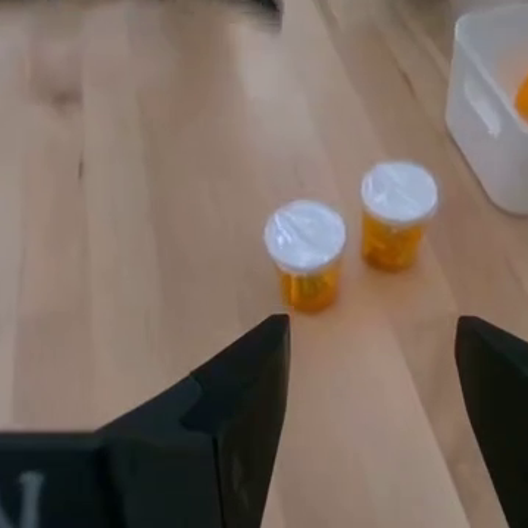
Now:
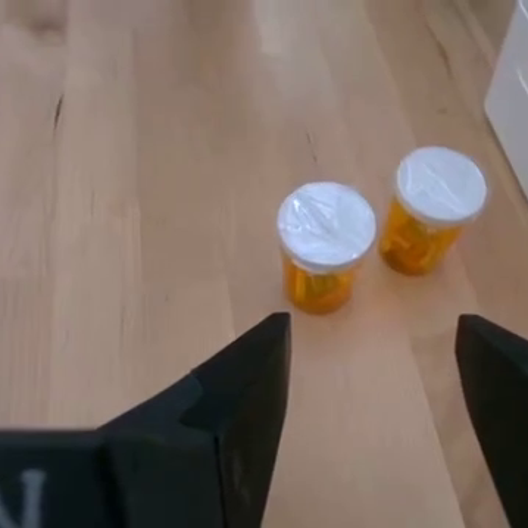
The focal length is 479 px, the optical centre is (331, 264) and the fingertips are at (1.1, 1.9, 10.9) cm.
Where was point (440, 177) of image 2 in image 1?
[396, 186]
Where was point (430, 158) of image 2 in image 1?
[386, 171]
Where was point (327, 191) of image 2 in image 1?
[302, 208]
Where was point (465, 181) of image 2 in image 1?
[418, 187]
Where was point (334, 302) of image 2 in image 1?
[325, 301]
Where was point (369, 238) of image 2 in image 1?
[341, 243]
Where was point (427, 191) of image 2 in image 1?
[387, 199]
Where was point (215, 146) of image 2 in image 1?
[213, 181]
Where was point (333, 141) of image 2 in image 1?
[313, 165]
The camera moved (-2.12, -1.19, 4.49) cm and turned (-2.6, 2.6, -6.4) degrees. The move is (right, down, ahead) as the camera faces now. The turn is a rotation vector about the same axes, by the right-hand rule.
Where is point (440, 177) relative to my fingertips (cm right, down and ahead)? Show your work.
Match in image 1: (396, 186)
Lens distortion: small
Without the rotation = (396, 186) rotated by (2.6, -2.6, 6.4) degrees = (384, 171)
Disparity in x = 384 − 440 = -56 px
Pixels from centre = 384 − 331 = 53 px
Depth = (focal length × move right − pixels from centre × move ahead) ÷ disparity = (479 × (-2.12) − 53 × 4.49) ÷ (-56) = (-1015.48 − 237.97) ÷ (-56) = -1253.45 ÷ (-56) = 22.4 cm
Right of the camera = (x − centre x) × depth ÷ focal length = (440 − 331) × 22.4 ÷ 479 = 5.1 cm
Down from the camera = (y − centre y) × depth ÷ focal length = (177 − 264) × 22.4 ÷ 479 = -4.1 cm
From the fingertips = (right, down, depth) − fingertips = (5.1, -4.1, 22.4) − (1.1, 1.9, 10.9) = (4.0, -6.0, 11.5) cm
Between the fingers? no
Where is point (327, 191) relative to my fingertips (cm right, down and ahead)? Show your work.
Match in image 1: (302, 208)
Lens distortion: small
Without the rotation = (302, 208) rotated by (2.6, -2.6, 6.4) degrees = (288, 181)
Disparity in x = 288 − 327 = -39 px
Pixels from centre = 288 − 331 = -43 px
Depth = (focal length × move right − pixels from centre × move ahead) ÷ disparity = (479 × (-2.12) − (-43) × 4.49) ÷ (-39) = (-1015.48 − (-193.07)) ÷ (-39) = -822.41 ÷ (-39) = 21.1 cm
Right of the camera = (x − centre x) × depth ÷ focal length = (327 − 331) × 21.1 ÷ 479 = -0.2 cm
Down from the camera = (y − centre y) × depth ÷ focal length = (191 − 264) × 21.1 ÷ 479 = -3.2 cm
From the fingertips = (right, down, depth) − fingertips = (-0.2, -3.2, 21.1) − (1.1, 1.9, 10.9) = (-1.3, -5.1, 10.2) cm
Between the fingers? no
